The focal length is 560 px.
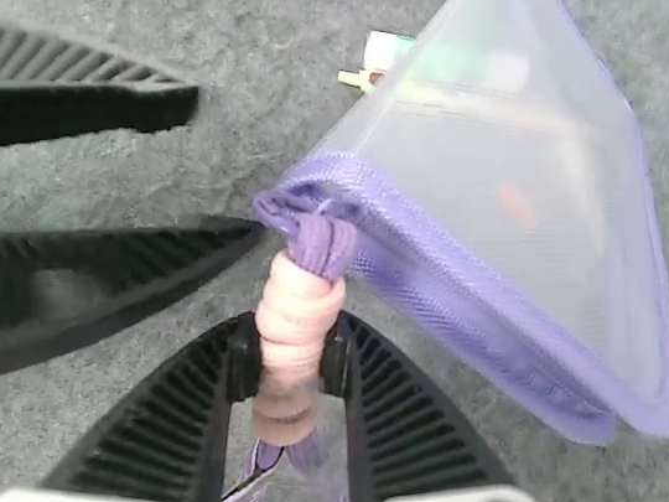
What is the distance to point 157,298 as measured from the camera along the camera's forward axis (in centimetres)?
10.3

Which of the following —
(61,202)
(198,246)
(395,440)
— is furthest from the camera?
(61,202)

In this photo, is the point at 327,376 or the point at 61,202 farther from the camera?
the point at 61,202

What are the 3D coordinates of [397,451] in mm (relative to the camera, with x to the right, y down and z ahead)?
(10, 31, 87)

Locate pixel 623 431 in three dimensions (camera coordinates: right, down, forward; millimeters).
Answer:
(140, 87, 274)

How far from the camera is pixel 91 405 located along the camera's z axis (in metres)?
0.250

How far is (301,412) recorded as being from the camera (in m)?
0.118

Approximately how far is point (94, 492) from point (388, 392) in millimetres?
50

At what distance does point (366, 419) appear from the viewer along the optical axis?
9.5 centimetres

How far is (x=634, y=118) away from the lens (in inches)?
11.56

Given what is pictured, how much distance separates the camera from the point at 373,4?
0.938ft

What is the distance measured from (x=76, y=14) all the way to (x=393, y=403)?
10.20 inches

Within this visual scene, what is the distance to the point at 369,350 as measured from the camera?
0.115 m

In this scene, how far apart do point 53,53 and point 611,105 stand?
0.270 metres

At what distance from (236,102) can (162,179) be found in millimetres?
52

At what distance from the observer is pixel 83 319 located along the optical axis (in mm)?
96

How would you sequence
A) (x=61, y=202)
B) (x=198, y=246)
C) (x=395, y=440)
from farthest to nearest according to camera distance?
(x=61, y=202) > (x=198, y=246) > (x=395, y=440)

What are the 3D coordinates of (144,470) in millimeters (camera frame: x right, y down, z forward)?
(-27, 31, 80)

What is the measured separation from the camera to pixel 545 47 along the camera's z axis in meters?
0.280

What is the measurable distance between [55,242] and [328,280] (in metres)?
0.050

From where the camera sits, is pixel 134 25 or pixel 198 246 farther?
pixel 134 25
